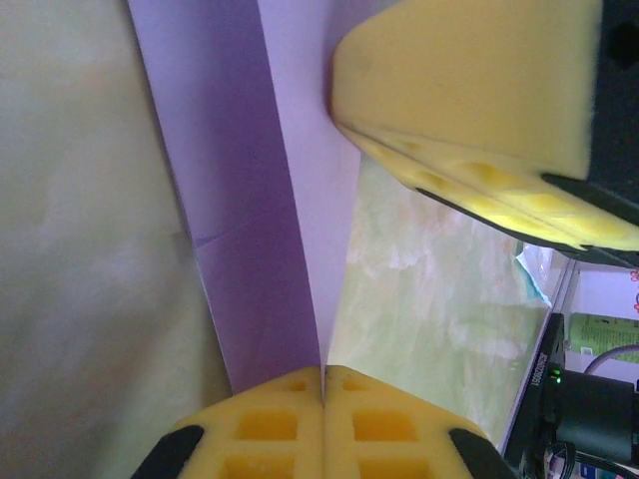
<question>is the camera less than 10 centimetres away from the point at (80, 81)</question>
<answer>Yes.</answer>
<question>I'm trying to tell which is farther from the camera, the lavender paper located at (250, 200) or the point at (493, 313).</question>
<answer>The point at (493, 313) is the farther one.</answer>
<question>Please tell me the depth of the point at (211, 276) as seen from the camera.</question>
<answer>Looks like 76 millimetres.</answer>
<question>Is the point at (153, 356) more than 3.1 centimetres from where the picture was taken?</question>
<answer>Yes.</answer>
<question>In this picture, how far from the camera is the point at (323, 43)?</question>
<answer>Roughly 70 millimetres from the viewpoint.</answer>
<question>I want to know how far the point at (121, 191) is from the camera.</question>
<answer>64 millimetres from the camera.</answer>
